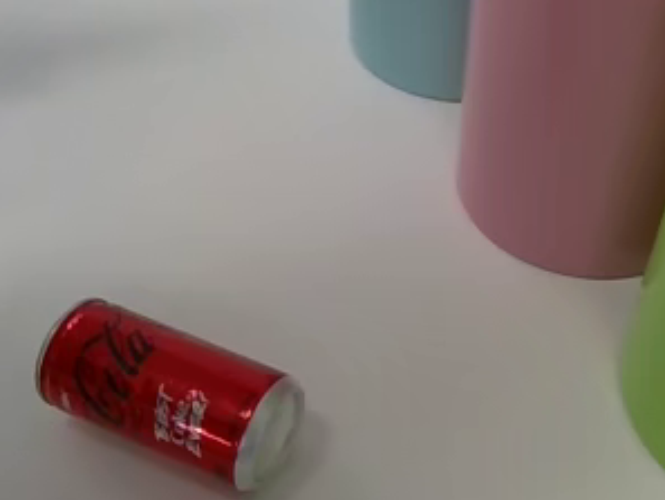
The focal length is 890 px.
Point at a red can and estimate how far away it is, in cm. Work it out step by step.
Pixel: (240, 422)
Edges: (49, 336), (290, 443)
Span in pixels = sqrt((290 - 49)**2 + (443 - 336)**2) = 264 px
Physical span ~ 11.1 cm
Depth = focal length * physical span / span in pixels = 890 * 11.1 / 264 = 37.4 cm
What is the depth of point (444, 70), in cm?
55.5
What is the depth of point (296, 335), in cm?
44.3
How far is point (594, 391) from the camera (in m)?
0.431
